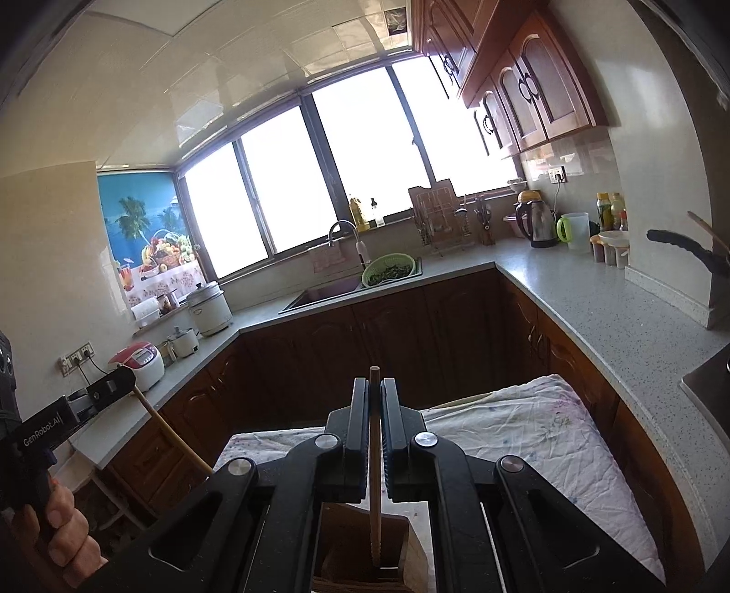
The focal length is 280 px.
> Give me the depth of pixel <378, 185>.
6.1 feet
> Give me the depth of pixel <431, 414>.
1.7 feet
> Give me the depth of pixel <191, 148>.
5.9 feet
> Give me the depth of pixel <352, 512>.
0.7 feet
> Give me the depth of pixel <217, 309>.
5.3 feet
